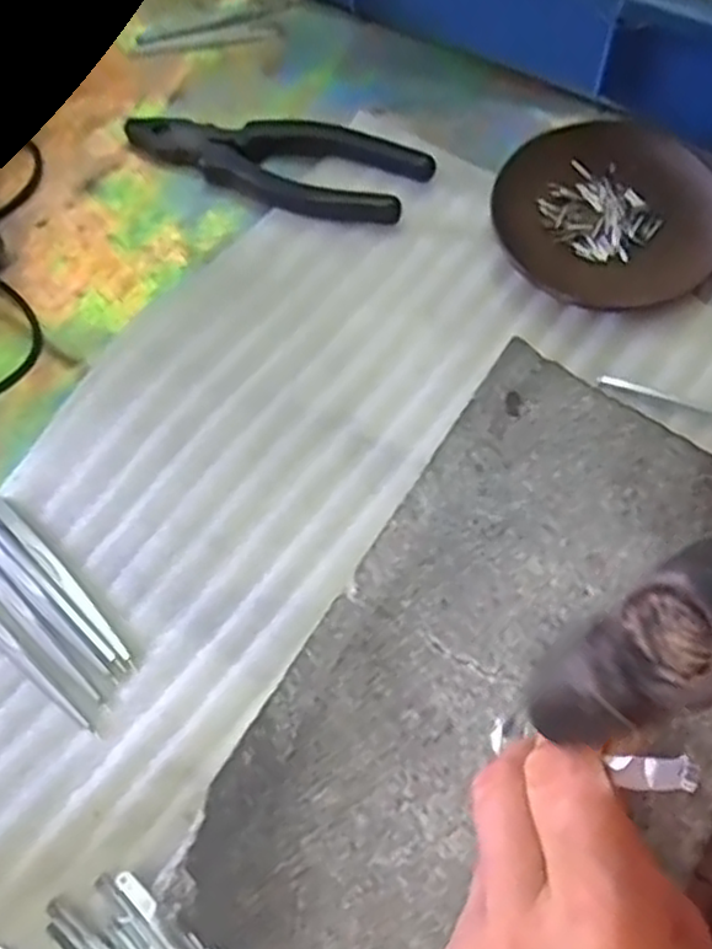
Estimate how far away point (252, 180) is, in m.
0.426
